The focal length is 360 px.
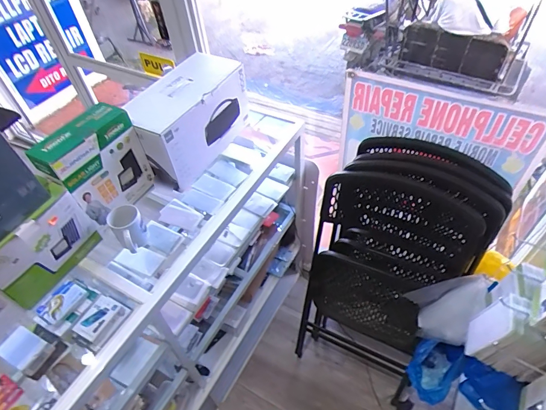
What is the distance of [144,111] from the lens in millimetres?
998

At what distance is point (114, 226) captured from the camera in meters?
0.873

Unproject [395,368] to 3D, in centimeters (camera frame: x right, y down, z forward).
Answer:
(52.7, 70.7, 154.0)

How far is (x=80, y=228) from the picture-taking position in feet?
2.860

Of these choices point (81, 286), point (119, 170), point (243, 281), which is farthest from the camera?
point (243, 281)

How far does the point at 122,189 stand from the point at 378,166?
2.579 ft

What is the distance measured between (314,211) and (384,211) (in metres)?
0.476

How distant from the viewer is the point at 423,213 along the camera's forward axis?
3.974ft

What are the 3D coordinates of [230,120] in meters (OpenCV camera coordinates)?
(-0.139, -0.274, 1.162)

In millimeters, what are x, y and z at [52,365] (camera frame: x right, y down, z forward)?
(-600, 436, 970)

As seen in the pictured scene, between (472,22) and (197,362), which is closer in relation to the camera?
(197,362)

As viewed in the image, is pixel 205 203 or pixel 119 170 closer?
pixel 119 170

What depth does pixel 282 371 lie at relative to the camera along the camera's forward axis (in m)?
1.734

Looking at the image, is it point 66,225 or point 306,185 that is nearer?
point 66,225

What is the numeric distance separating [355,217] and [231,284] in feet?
1.895

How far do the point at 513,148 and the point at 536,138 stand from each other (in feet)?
0.202

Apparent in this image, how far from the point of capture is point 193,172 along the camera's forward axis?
108.4 centimetres

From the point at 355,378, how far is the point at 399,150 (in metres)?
1.115

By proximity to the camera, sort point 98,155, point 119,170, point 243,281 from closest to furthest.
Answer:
point 98,155
point 119,170
point 243,281

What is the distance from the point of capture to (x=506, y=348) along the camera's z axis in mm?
729

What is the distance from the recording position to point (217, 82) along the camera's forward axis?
104.0 cm

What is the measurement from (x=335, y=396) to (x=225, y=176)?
1.123 m

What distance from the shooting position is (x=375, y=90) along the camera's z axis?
44.01 inches
